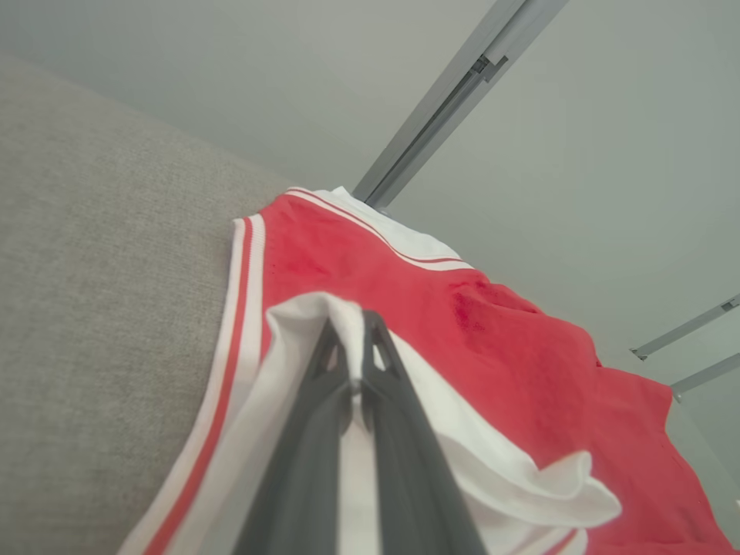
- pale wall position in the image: 638,93
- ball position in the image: Ball not visible
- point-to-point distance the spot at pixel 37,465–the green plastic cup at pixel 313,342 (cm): Not visible
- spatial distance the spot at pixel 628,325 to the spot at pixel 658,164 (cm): 51
